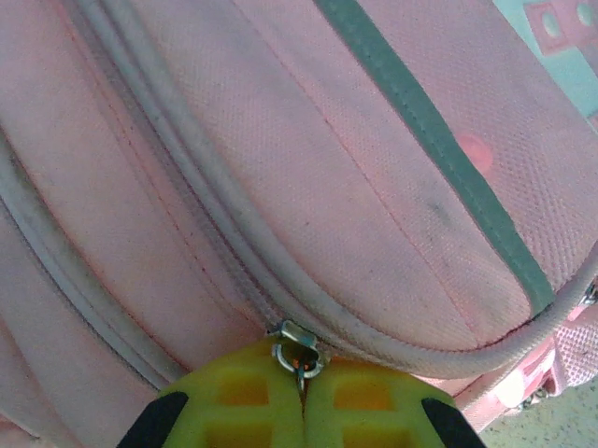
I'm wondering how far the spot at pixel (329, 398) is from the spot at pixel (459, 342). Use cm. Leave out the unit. 2.9
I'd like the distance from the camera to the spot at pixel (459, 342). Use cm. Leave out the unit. 7.2
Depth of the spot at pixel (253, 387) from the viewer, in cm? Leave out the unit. 6.8
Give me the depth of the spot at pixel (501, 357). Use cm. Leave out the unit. 7.6
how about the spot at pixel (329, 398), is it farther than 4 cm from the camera Yes
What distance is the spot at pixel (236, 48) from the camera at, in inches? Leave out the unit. 3.0
